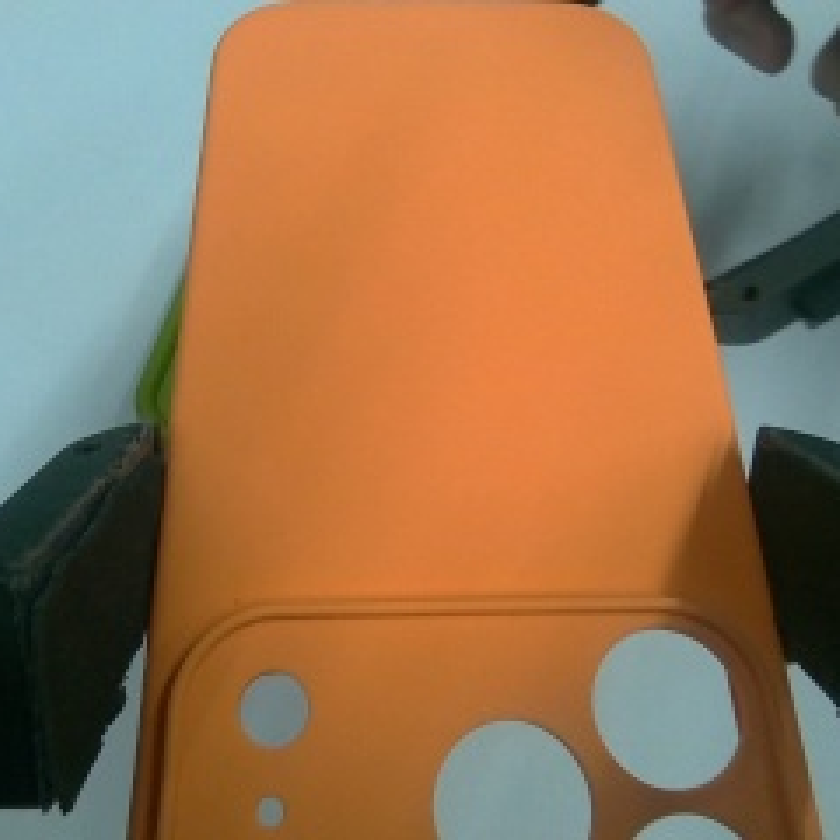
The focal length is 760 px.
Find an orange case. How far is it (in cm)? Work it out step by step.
Location: (456, 498)
Edge pixels: (176, 421), (729, 421)
Span in pixels = 729 - 176 = 553 px
True span ≈ 6.5 cm
Depth = focal length * true span / span in pixels = 760 * 6.5 / 553 = 8.9 cm
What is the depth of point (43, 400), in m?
0.220
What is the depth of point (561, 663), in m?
0.077
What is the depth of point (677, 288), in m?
0.097
